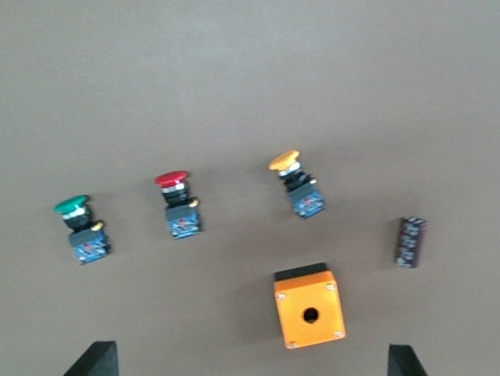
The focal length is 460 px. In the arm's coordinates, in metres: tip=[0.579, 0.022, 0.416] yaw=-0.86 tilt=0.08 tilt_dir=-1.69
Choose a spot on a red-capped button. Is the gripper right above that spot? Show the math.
Red-capped button: at (170, 180)
Spot straight below the gripper: (257, 177)
Offset right in the picture ≈ -0.104 m
Offset up in the picture ≈ 0.001 m
Picture right, in the arm's axes = (cos(yaw), sin(yaw)) = (cos(-0.86), sin(-0.86)) = (0.652, -0.758)
Picture up, in the arm's axes = (-sin(yaw), cos(yaw)) = (0.758, 0.652)
Move = offset right × picture right + offset up × picture up = -0.104 × (0.652, -0.758) + 0.001 × (0.758, 0.652) = (-0.067, 0.079) m
Target = tip + move = (0.579, 0.022) + (-0.067, 0.079) = (0.512, 0.101) m
Length of the move = √((-0.067)² + 0.079²) = 0.104 m
Lined up (within 0.02 m)? 0.104 ≥ 0.02, so no
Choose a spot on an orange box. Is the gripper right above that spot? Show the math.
Orange box: at (307, 299)
Spot straight below the gripper: (257, 177)
Offset right in the picture ≈ 0.057 m
Offset up in the picture ≈ -0.141 m
Picture right, in the arm's axes = (cos(yaw), sin(yaw)) = (cos(-0.86), sin(-0.86)) = (0.652, -0.758)
Picture up, in the arm's axes = (-sin(yaw), cos(yaw)) = (0.758, 0.652)
Move = offset right × picture right + offset up × picture up = 0.057 × (0.652, -0.758) + (-0.141) × (0.758, 0.652) = (-0.070, -0.135) m
Target = tip + move = (0.579, 0.022) + (-0.070, -0.135) = (0.509, -0.113) m
Length of the move = √((-0.070)² + (-0.135)²) = 0.152 m
Lined up (within 0.02 m)? 0.152 ≥ 0.02, so no
